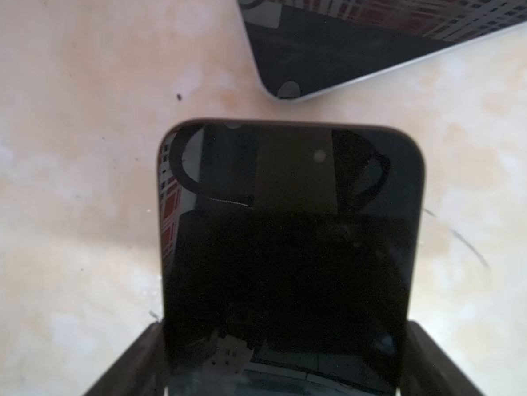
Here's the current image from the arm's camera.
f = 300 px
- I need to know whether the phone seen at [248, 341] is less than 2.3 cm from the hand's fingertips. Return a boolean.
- true
